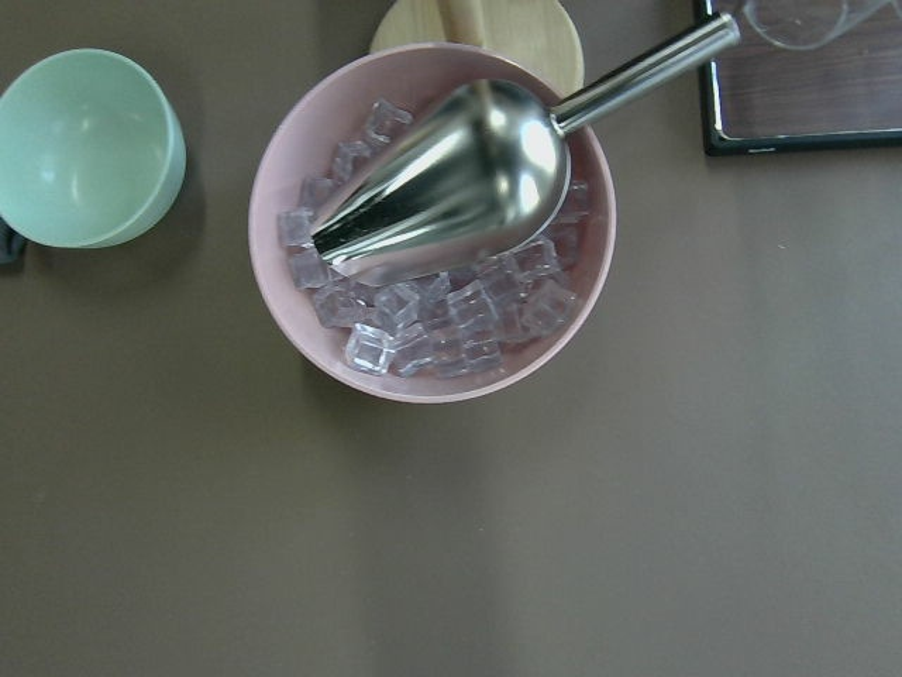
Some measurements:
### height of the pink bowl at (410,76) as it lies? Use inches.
3.7 inches

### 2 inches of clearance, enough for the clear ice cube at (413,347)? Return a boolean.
true

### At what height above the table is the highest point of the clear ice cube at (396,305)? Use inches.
2.5 inches

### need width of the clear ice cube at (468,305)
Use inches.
0.9 inches

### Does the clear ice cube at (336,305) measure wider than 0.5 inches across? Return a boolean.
true

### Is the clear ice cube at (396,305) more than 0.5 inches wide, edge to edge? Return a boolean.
true

